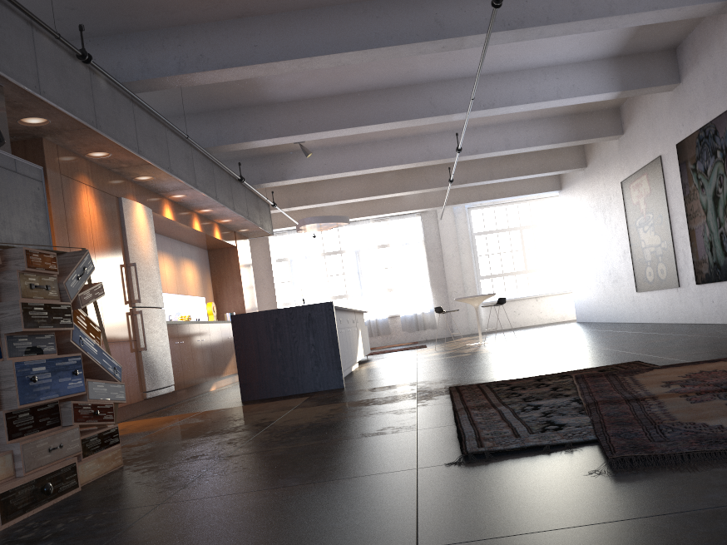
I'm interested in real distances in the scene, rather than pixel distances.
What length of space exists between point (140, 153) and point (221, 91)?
7.83 feet

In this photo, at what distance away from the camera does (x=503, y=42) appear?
796 cm

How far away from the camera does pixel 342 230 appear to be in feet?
72.8

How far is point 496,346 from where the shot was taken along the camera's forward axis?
12.3 meters

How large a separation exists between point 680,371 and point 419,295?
16.9 m

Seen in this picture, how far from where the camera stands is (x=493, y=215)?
72.4 feet

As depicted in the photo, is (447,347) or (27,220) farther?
(447,347)

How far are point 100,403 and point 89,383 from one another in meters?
0.15

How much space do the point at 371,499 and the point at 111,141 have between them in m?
5.61

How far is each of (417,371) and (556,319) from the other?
13.6 metres

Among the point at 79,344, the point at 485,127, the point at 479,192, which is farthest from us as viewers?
the point at 479,192

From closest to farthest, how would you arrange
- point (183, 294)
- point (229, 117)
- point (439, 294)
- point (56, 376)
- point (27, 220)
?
1. point (56, 376)
2. point (27, 220)
3. point (229, 117)
4. point (183, 294)
5. point (439, 294)

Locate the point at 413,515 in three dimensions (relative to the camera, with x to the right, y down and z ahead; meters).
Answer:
(0.16, 0.79, 2.35)

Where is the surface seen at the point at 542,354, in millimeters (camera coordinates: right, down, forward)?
(2215, 1006, 8941)

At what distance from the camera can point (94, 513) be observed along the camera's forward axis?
3.17 meters

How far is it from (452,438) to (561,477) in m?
1.21

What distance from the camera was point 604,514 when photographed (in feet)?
6.70

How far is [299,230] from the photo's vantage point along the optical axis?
14.4 m

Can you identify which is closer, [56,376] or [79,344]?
[56,376]

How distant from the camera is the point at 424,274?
21752 mm

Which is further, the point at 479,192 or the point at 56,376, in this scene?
the point at 479,192

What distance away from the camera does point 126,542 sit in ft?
8.46

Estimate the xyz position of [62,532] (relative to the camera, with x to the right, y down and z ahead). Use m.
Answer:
(-1.16, 1.01, 2.91)
